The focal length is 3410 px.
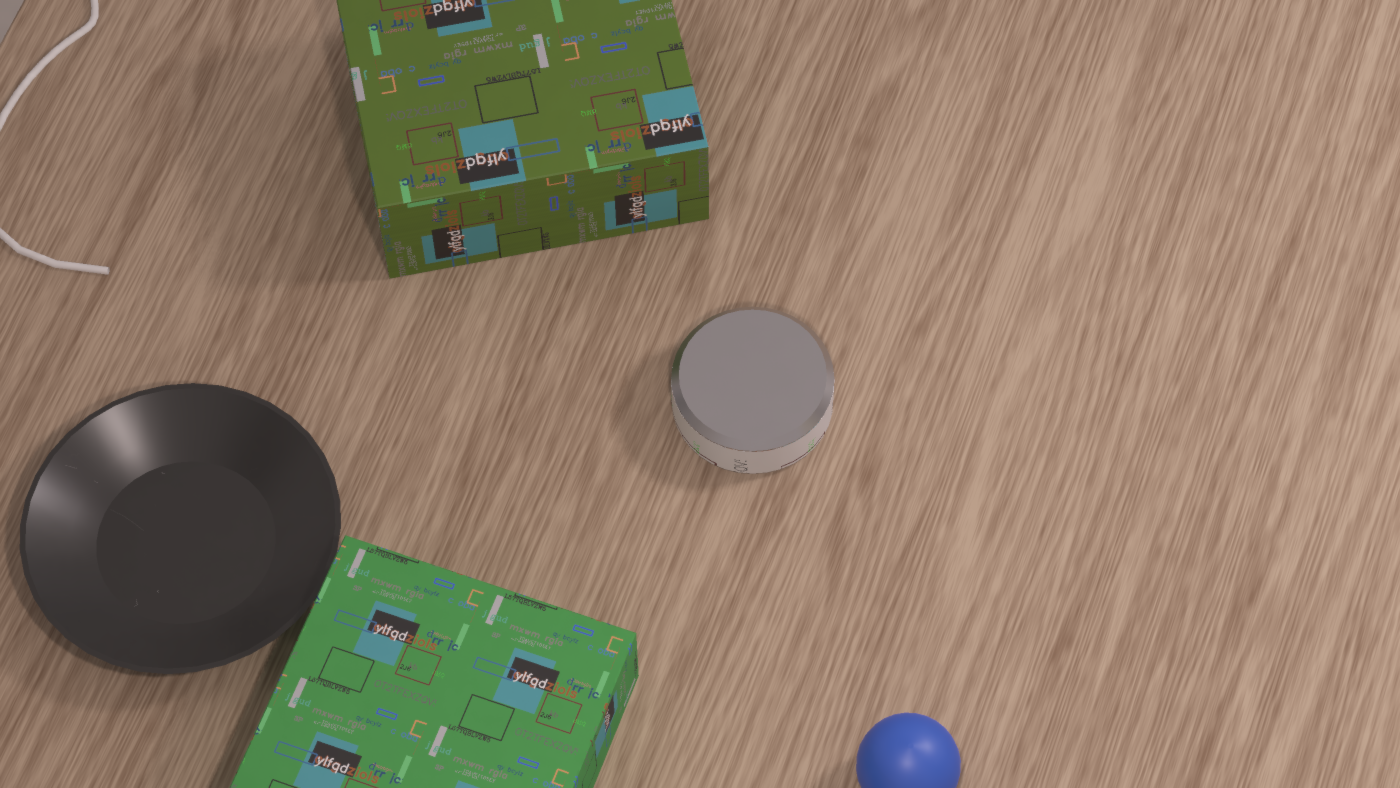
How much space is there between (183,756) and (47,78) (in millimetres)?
417

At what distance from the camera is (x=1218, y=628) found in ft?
5.71

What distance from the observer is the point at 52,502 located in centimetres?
176.0

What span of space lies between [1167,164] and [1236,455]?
0.18 metres

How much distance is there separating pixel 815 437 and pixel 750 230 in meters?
0.14

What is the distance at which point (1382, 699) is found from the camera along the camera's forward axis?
1.72 metres

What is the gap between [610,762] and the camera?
1.71m

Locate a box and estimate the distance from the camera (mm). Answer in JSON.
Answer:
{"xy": [522, 124], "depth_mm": 1795}

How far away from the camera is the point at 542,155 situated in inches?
70.33

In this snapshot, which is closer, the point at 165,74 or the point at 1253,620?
the point at 1253,620

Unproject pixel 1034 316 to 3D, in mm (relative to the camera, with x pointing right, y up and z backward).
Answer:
(179, 42, -1827)

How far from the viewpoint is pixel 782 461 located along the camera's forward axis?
5.817ft

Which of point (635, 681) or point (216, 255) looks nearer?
point (635, 681)

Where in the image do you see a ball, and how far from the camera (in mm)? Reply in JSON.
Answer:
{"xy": [908, 754], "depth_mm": 1656}

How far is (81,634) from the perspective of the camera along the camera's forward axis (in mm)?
1722

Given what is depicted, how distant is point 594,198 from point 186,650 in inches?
12.67

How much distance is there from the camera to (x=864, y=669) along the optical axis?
1733 millimetres

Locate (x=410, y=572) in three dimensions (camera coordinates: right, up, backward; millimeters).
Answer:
(-144, -89, -1698)
